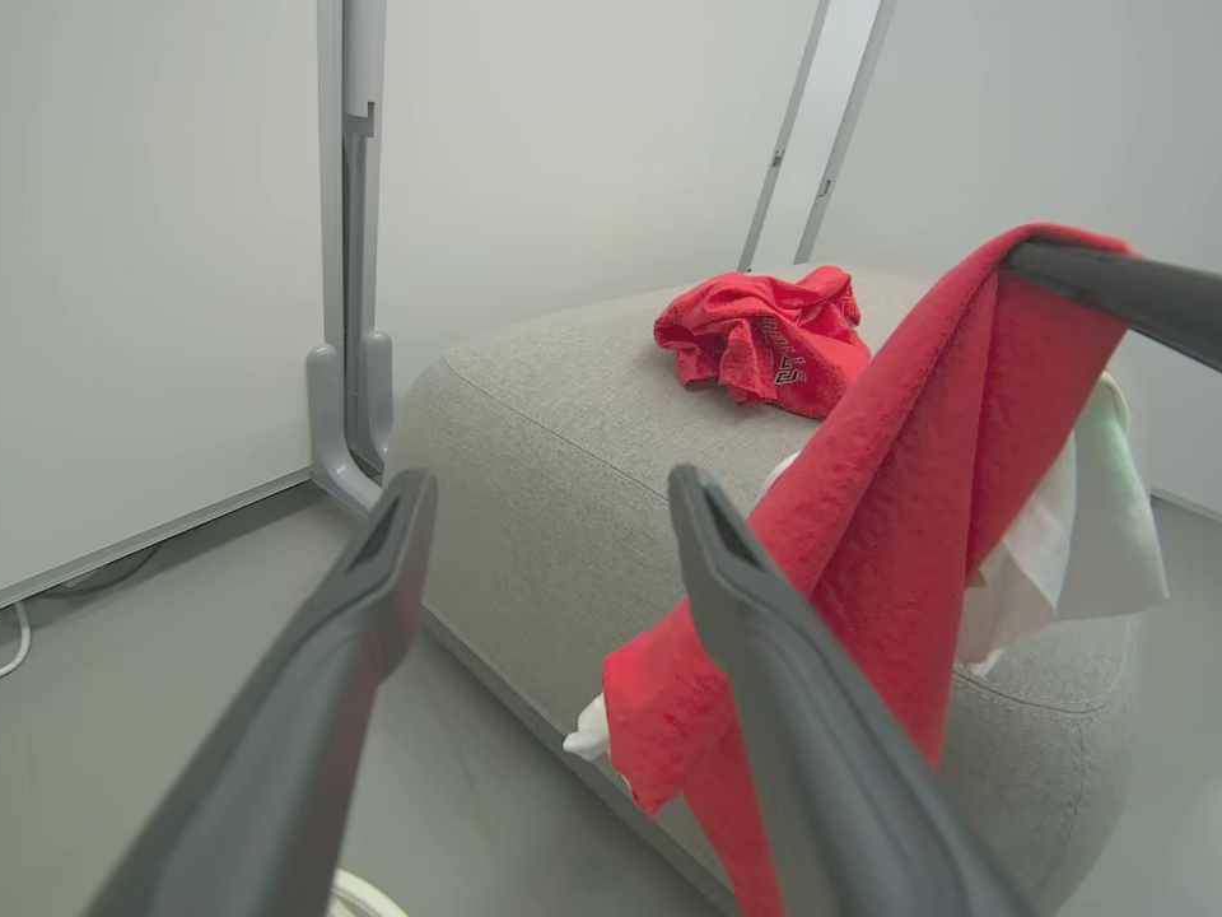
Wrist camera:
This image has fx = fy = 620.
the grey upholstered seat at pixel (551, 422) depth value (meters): 0.451
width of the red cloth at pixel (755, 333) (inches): 3.6
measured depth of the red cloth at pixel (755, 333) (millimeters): 427
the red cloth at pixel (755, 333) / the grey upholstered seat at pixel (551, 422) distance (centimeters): 15.6
